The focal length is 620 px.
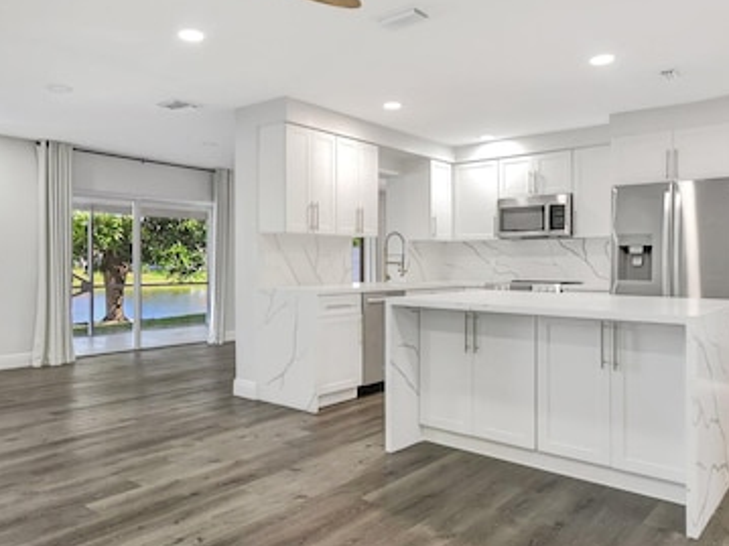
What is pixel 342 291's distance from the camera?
512 centimetres

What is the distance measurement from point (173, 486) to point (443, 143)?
16.4 ft

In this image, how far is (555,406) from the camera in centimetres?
329

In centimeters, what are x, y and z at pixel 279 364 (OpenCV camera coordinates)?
(-71, 76, 506)

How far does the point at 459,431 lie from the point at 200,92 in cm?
325

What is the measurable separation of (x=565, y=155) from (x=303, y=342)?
11.3 ft

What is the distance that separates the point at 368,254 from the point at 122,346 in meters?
3.57

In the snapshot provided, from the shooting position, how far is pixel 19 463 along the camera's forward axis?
11.5 feet

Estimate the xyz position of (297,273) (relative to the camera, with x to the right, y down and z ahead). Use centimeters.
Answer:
(-62, 1, 566)

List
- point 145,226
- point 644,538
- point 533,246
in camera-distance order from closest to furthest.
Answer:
point 644,538 < point 533,246 < point 145,226

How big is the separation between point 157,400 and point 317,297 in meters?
1.67

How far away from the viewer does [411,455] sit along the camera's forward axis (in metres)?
3.67

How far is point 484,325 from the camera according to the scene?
140 inches

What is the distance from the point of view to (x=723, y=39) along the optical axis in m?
3.80

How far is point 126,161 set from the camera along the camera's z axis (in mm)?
8065

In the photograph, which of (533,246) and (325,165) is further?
(533,246)

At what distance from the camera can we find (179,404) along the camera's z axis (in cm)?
503

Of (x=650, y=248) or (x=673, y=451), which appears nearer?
(x=673, y=451)

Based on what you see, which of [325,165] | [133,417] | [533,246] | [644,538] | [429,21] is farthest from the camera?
[533,246]

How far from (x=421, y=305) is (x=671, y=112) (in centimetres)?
320

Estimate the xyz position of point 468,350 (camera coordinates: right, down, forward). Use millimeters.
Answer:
(597, 456, 3623)

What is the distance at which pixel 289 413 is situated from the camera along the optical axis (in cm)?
476
